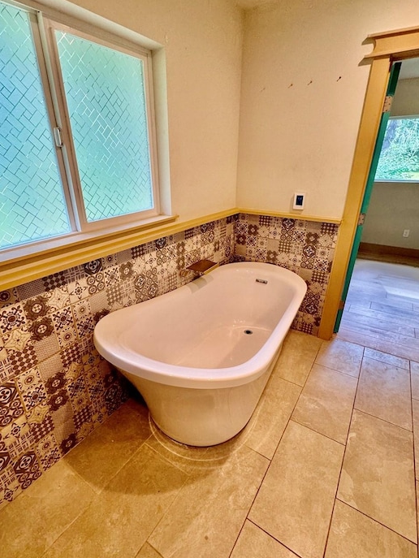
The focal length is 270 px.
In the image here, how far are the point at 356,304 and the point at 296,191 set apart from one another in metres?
1.43

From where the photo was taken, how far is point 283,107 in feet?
6.28

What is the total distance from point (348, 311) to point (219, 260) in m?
1.38

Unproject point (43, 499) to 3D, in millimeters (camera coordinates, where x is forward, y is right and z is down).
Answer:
(1116, -729, 963)

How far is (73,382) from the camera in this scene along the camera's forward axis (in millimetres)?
1244

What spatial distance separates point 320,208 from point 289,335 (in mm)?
1046

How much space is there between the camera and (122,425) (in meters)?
1.45

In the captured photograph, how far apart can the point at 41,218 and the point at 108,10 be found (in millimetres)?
893

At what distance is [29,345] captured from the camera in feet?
3.41

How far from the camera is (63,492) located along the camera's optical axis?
45.0 inches

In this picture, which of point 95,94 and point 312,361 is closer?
point 95,94

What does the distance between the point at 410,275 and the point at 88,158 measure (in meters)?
3.84

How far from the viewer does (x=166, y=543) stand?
1002 millimetres

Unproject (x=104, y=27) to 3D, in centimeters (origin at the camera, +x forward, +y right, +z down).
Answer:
(115, -47, -110)

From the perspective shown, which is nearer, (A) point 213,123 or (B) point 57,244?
(B) point 57,244

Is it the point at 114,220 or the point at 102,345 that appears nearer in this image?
the point at 102,345

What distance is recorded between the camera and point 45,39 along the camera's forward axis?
994mm

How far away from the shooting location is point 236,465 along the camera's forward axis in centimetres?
128

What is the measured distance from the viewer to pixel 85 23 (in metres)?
1.10

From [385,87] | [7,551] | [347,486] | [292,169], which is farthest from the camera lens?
[292,169]

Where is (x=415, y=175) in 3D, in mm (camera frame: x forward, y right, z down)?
(3931, 2863, -1440)

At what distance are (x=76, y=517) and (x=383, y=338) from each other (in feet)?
7.66

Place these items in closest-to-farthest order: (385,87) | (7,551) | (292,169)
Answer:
1. (7,551)
2. (385,87)
3. (292,169)
